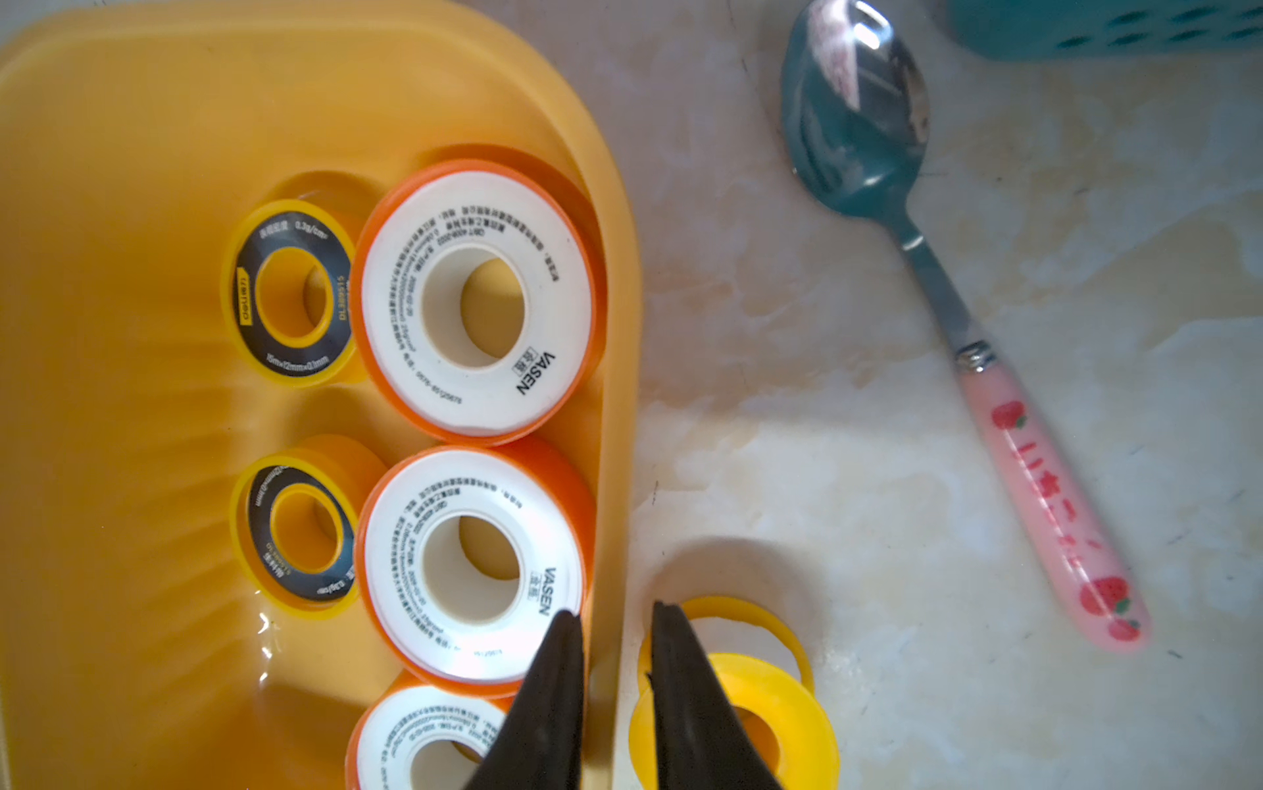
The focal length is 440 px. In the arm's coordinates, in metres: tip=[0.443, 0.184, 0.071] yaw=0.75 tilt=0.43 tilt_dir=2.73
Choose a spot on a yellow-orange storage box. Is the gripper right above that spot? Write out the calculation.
Yellow-orange storage box: at (102, 342)
Going straight down, the gripper lands at: (620, 635)
Offset right in the picture ≈ -0.164 m
Offset up in the picture ≈ 0.057 m
Picture right, in the arm's axes = (cos(yaw), sin(yaw)) = (cos(0.75), sin(0.75)) = (0.732, 0.682)
Picture up, in the arm's axes = (-sin(yaw), cos(yaw)) = (-0.682, 0.732)
Move = offset right × picture right + offset up × picture up = -0.164 × (0.732, 0.682) + 0.057 × (-0.682, 0.732) = (-0.159, -0.070) m
New position = tip + move = (0.443, 0.184) + (-0.159, -0.070) = (0.284, 0.114) m
Length of the move = √((-0.159)² + (-0.070)²) = 0.174 m
Lined up (within 0.02 m)? 0.174 ≥ 0.02, so no
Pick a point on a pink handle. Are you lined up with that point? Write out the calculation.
Pink handle: at (1046, 498)
Going straight down, the gripper lands at: (620, 635)
Offset right in the picture ≈ 0.107 m
Offset up in the picture ≈ 0.021 m
Picture right, in the arm's axes = (cos(yaw), sin(yaw)) = (cos(0.75), sin(0.75)) = (0.732, 0.682)
Picture up, in the arm's axes = (-sin(yaw), cos(yaw)) = (-0.682, 0.732)
Move = offset right × picture right + offset up × picture up = 0.107 × (0.732, 0.682) + 0.021 × (-0.682, 0.732) = (0.064, 0.088) m
New position = tip + move = (0.443, 0.184) + (0.064, 0.088) = (0.507, 0.272) m
Length of the move = √(0.064² + 0.088²) = 0.109 m
Lined up (within 0.02 m)? 0.109 ≥ 0.02, so no
